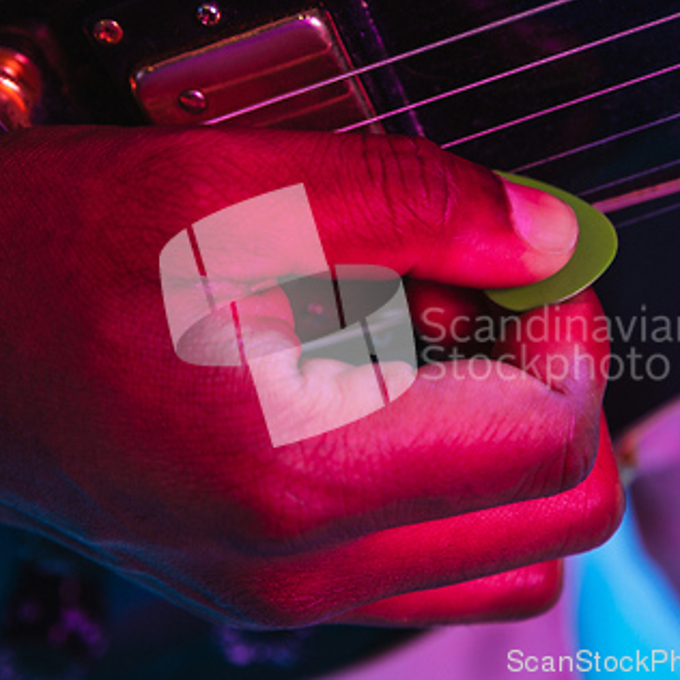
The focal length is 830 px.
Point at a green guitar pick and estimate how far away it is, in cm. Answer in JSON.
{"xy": [577, 263], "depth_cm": 14.9}
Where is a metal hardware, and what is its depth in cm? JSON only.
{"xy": [259, 80], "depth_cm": 15.2}
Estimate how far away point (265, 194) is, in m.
0.124
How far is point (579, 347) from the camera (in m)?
0.149
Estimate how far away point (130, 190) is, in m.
0.125
